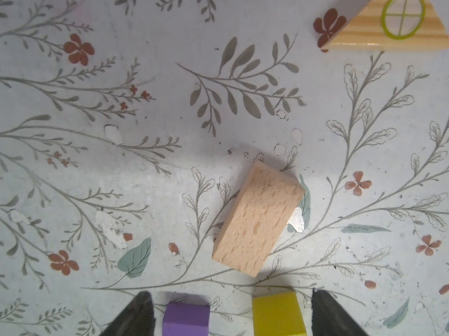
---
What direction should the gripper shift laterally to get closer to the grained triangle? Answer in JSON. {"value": "right"}
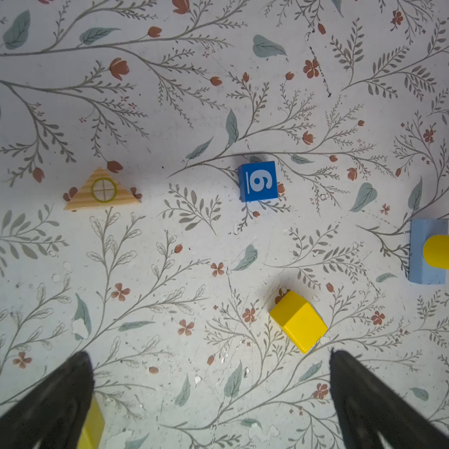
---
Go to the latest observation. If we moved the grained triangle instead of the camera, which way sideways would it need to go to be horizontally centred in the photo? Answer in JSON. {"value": "right"}
